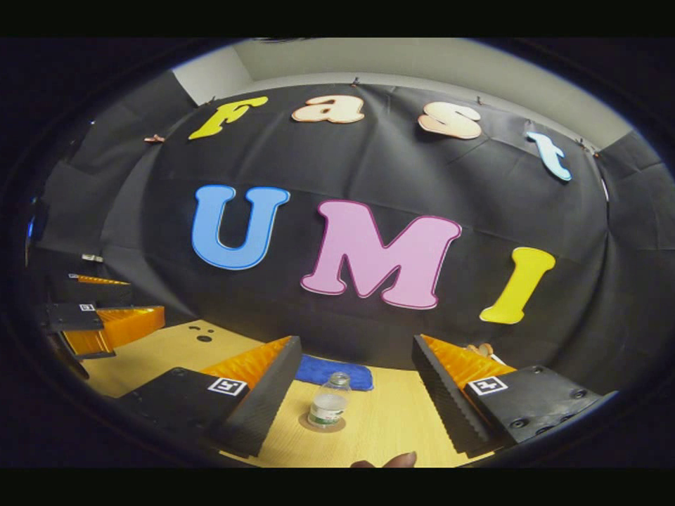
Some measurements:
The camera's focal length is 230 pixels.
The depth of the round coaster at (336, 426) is 41 cm.
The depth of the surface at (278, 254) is 67 cm.
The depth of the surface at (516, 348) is 59 cm.
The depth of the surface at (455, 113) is 67 cm.
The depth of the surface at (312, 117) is 73 cm.
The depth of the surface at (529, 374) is 6 cm.
